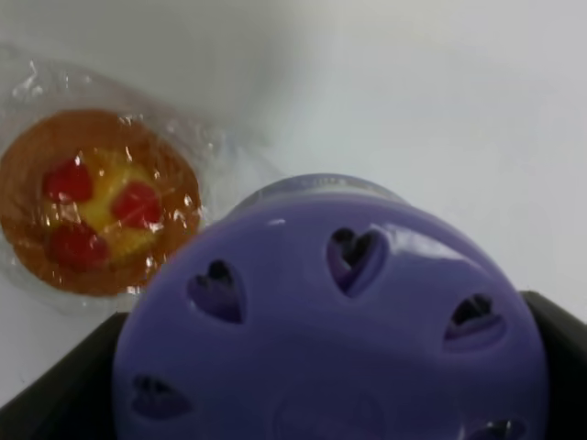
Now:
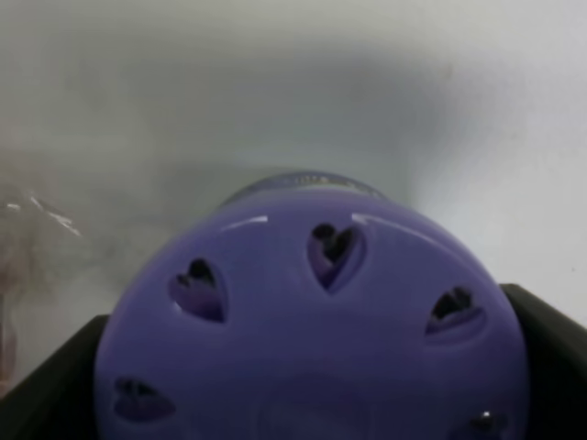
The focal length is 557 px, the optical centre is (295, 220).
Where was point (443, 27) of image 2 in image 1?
[448, 102]
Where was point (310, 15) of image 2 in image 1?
[374, 83]
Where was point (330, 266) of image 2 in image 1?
moved
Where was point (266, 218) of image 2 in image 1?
moved
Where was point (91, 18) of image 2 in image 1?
[246, 66]
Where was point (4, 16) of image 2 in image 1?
[193, 55]
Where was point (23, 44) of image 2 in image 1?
[201, 74]
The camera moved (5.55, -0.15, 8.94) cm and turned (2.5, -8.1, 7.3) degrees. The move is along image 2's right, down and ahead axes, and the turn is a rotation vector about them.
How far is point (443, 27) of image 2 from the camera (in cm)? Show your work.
Match in image 1: (448, 102)
Lens distortion: small
Corrected for the turn = (448, 102) rotated by (-2.5, 8.1, -7.3) degrees = (519, 98)
Shift in x = 519 - 443 = 76 px
Pixels from centre = 519 - 295 = 224 px
Depth = (focal length · move right - pixels from centre · move ahead) / shift = (557 · 5.55 - 224 · 8.94) / 76 = (3091.35 - 2002.56) / 76 = 1088.79 / 76 = 14.3 cm
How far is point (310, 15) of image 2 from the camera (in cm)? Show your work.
Match in image 1: (374, 83)
Lens distortion: small
Corrected for the turn = (374, 83) rotated by (-2.5, 8.1, -7.3) degrees = (438, 91)
Shift in x = 438 - 310 = 128 px
Pixels from centre = 438 - 295 = 143 px
Depth = (focal length · move right - pixels from centre · move ahead) / shift = (557 · 5.55 - 143 · 8.94) / 128 = (3091.35 - 1278.42) / 128 = 1812.93 / 128 = 14.2 cm
